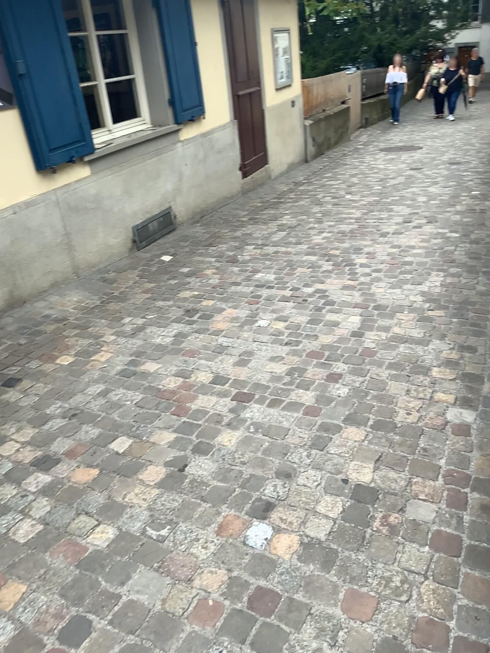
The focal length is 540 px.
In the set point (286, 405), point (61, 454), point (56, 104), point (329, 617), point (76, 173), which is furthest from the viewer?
point (76, 173)

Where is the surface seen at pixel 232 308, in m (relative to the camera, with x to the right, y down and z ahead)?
(-0.08, -0.07, 3.51)

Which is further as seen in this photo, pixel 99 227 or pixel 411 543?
pixel 99 227

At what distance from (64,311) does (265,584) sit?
2563mm

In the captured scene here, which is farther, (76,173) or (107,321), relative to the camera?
(76,173)

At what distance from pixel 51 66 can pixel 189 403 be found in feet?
8.43

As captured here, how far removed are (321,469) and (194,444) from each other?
21.3 inches

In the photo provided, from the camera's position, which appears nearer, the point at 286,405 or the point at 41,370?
the point at 286,405

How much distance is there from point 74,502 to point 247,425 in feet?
2.46

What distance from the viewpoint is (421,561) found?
5.32 feet

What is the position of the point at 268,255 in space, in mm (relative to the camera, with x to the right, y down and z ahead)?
(200, -533, 4504)

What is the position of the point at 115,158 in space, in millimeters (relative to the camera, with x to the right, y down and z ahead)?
(-1074, -1343, 4523)

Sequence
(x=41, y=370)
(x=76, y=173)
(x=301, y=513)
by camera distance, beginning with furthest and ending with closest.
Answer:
1. (x=76, y=173)
2. (x=41, y=370)
3. (x=301, y=513)

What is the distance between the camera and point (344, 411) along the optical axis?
2.36m

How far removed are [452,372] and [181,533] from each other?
1.51 metres

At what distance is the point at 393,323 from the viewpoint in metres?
3.11

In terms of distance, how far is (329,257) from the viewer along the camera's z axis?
4.33 metres

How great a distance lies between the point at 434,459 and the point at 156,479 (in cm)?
105

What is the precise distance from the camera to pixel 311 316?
130 inches

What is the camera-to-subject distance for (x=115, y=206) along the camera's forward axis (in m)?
4.59

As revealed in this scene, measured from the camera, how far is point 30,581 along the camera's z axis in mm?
1659

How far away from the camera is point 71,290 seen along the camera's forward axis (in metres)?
3.99

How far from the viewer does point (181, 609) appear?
1.53 metres
